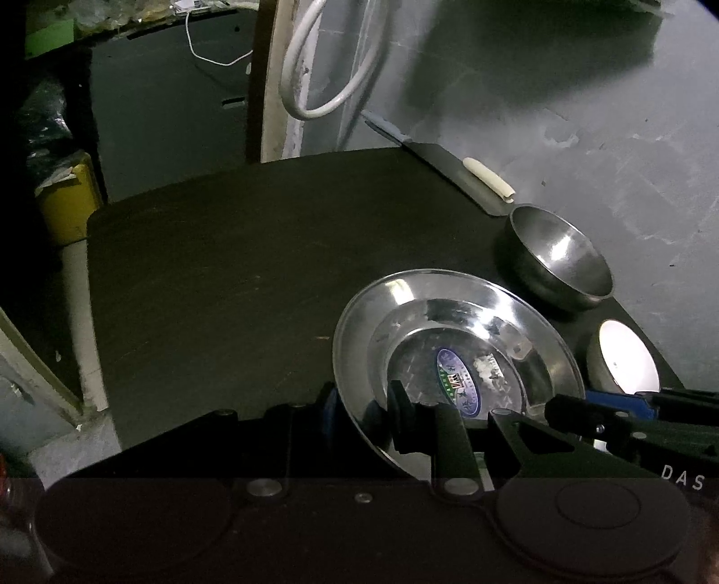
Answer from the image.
Q: distance between the point at column 622, row 320 and the point at column 328, row 195 in cm? 36.3
Distance, the point at column 175, row 361 to the point at column 361, row 351 in cm? 11.2
Which one is deeper in the image, the point at column 475, row 496 or the point at column 172, row 108? point at column 172, row 108
how far is the point at column 475, row 496 from the point at column 172, row 108 in real life
[cm] 98.8
Can you tell if the point at column 175, row 361 is closer to the camera than the point at column 622, row 320? Yes
